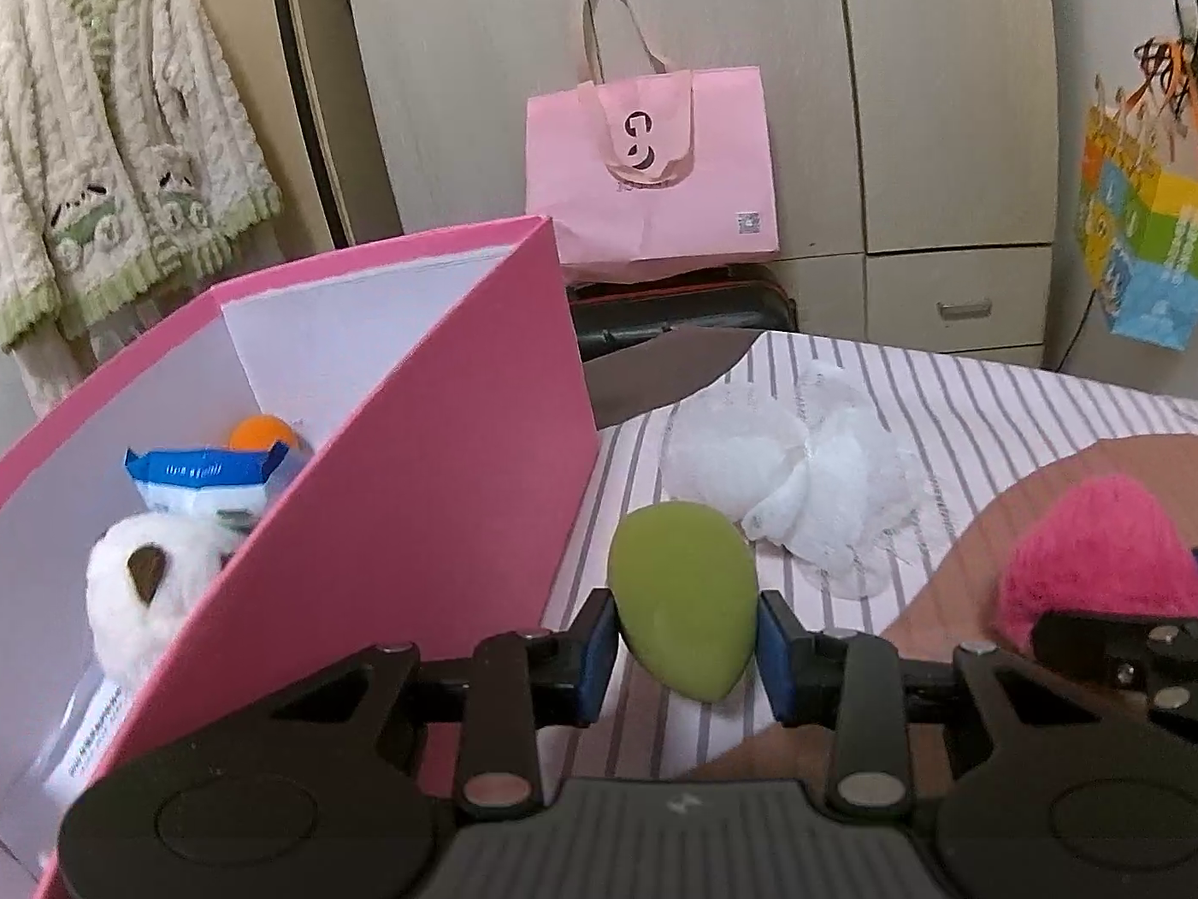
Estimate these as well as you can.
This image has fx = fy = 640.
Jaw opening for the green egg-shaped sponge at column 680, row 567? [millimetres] about 33 mm
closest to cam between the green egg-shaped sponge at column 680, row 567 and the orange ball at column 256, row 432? the green egg-shaped sponge
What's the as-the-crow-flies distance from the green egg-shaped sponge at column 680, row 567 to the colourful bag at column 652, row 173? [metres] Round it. about 0.70 m
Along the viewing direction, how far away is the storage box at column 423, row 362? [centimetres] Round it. about 15 cm
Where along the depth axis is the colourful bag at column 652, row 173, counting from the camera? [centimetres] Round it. about 74 cm
